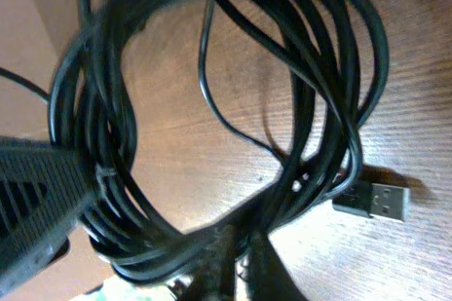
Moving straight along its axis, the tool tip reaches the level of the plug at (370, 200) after 3.0 centimeters.
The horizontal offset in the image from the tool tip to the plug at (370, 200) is 4.9 centimeters to the right.
